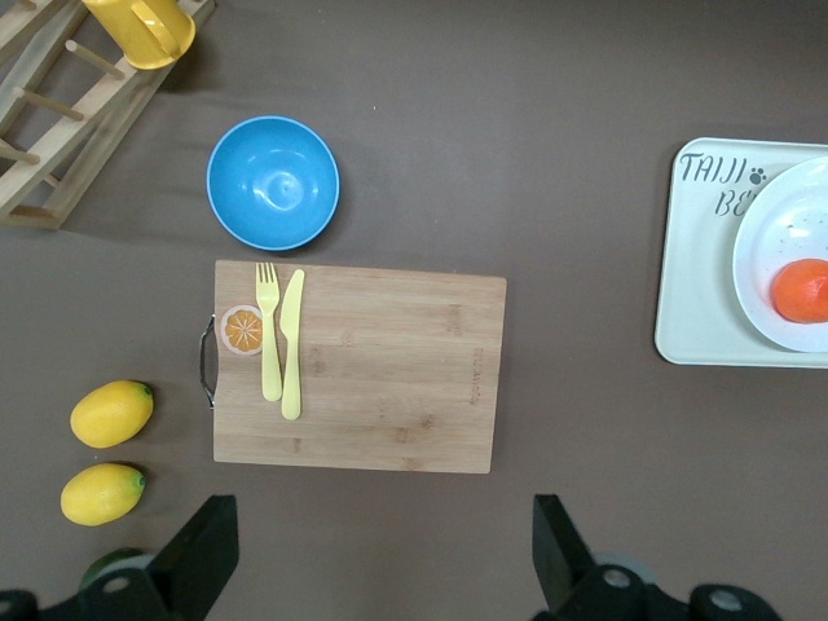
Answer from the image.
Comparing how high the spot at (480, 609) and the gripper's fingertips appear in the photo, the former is lower.
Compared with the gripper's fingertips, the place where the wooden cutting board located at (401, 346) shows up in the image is higher.
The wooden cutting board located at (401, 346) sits 0.58 meters from the camera.
